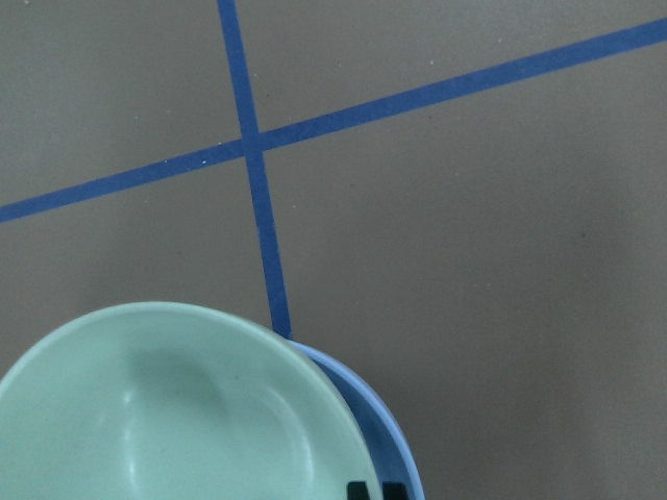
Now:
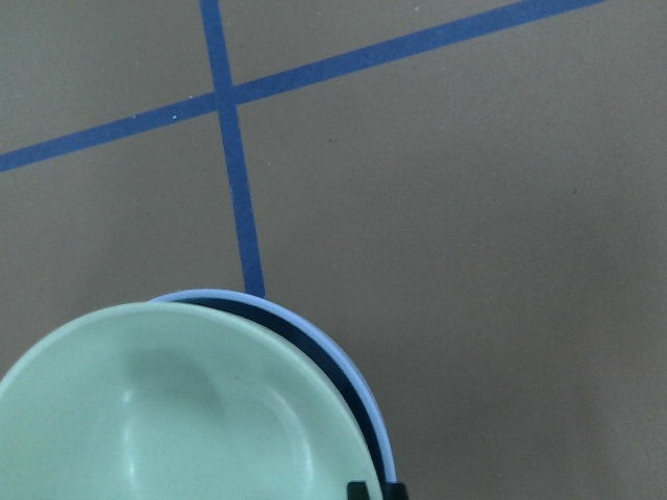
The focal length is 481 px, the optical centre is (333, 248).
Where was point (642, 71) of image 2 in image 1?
[645, 122]
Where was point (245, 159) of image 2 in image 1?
[271, 202]
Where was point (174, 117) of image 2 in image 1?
[203, 162]
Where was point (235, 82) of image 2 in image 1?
[260, 130]
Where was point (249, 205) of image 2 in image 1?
[275, 245]
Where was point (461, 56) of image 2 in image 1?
[474, 107]
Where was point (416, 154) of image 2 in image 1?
[432, 199]
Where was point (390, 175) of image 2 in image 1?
[408, 218]
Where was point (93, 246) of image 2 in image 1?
[127, 283]
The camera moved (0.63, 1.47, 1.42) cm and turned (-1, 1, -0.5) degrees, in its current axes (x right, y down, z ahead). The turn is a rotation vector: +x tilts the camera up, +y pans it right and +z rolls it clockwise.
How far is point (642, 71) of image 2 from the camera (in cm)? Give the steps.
Same point in image 1: (645, 122)
Lens distortion: small
Without the rotation = (645, 122) rotated by (1, -1, 0.5) degrees = (636, 117)
Shift in y = 117 − 71 = 46 px
Pixels from centre = 117 − 248 = -131 px
Depth = (focal length × move down − pixels from centre × move ahead) ÷ shift = (481 × 1.47 − (-131) × 1.42) ÷ 46 = (707.07 − (-186.02)) ÷ 46 = 893.09 ÷ 46 = 19.4 cm
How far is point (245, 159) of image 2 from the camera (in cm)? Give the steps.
Same point in image 1: (271, 202)
Lens distortion: small
Without the rotation = (271, 202) rotated by (1, -1, 0.5) degrees = (263, 193)
Shift in y = 193 − 159 = 34 px
Pixels from centre = 193 − 248 = -55 px
Depth = (focal length × move down − pixels from centre × move ahead) ÷ shift = (481 × 1.47 − (-55) × 1.42) ÷ 34 = (707.07 − (-78.1)) ÷ 34 = 785.17 ÷ 34 = 23.1 cm
